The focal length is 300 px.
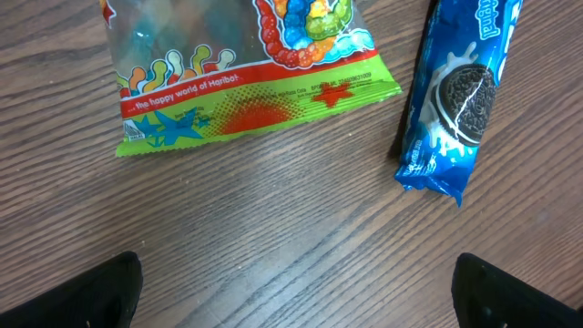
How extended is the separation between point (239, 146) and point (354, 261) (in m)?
0.12

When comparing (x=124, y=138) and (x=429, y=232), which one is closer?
(x=124, y=138)

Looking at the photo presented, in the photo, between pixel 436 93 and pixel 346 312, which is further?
pixel 346 312

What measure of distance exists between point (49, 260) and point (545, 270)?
37.3 centimetres

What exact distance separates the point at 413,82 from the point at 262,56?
0.391ft

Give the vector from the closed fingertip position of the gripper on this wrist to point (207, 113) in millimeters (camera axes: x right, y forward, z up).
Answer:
(-43, 56, 60)

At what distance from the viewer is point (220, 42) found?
0.432ft

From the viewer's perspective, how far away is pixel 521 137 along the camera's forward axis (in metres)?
0.23

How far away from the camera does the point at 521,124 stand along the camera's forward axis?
231 mm

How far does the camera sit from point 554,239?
256 millimetres

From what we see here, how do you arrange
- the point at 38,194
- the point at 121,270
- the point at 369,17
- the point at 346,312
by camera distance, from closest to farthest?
the point at 121,270
the point at 38,194
the point at 369,17
the point at 346,312

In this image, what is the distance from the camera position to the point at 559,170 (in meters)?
0.25

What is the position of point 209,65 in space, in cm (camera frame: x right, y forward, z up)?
(-3.9, 13.8, 4.7)

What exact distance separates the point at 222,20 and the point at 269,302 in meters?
0.17

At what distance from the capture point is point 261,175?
185 millimetres

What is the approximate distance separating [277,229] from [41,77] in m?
0.15

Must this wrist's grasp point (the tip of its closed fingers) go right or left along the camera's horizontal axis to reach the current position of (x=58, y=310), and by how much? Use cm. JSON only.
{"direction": "left", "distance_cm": 4.6}

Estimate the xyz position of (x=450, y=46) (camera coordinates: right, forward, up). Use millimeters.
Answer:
(97, 180, 72)

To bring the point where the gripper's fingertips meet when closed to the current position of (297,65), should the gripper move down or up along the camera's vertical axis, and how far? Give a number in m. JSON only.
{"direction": "up", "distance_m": 0.078}

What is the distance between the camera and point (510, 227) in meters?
0.24

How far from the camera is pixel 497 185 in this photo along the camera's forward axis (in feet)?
0.77

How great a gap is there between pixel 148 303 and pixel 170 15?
16.1cm

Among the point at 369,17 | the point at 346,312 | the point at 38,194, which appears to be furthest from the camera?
the point at 346,312

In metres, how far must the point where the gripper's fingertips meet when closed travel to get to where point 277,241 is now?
0.10

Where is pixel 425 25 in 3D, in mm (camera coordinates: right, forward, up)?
(90, 199, 94)

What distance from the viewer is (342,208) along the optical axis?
202 mm
